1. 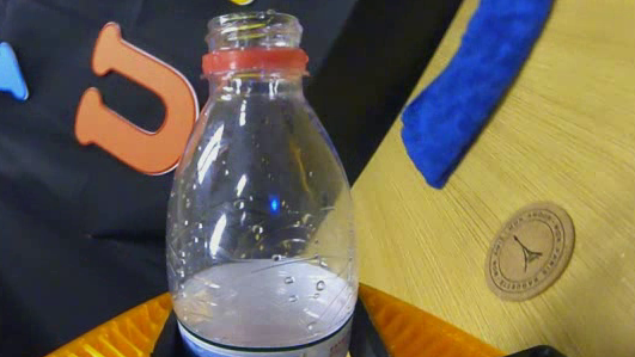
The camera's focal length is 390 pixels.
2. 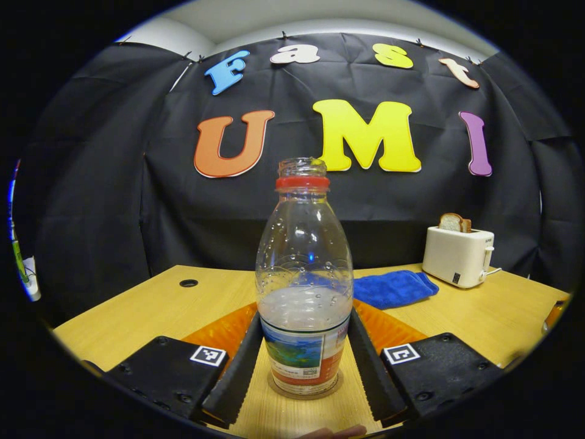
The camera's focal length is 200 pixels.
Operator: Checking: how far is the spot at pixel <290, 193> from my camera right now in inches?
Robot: Somewhere near 3.9 inches.
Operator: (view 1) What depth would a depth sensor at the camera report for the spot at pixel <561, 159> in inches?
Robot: I'd estimate 10.7 inches.
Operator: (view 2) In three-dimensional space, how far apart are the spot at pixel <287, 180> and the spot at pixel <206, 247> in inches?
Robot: About 21.6 inches, straight-line.
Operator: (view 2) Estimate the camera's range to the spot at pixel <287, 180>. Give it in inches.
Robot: Around 3.8 inches.
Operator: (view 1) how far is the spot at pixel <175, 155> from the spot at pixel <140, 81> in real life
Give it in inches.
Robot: Looks like 6.5 inches.
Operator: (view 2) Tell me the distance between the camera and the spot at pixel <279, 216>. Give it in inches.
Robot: Looks like 4.0 inches.
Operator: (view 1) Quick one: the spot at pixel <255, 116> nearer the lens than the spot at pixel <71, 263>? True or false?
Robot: True.
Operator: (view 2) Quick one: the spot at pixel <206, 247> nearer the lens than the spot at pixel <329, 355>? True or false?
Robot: False.
